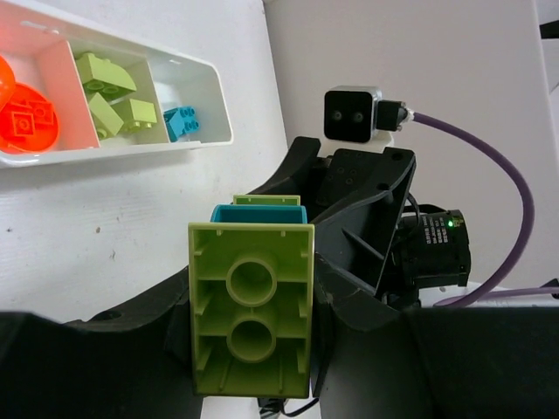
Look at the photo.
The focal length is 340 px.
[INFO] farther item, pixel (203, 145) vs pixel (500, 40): Pixel (500, 40)
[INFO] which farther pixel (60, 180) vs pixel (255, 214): Pixel (60, 180)
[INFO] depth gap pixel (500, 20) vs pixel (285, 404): 12.1 cm
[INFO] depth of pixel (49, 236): 25.5 cm
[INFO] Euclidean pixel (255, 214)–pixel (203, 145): 26.3 cm
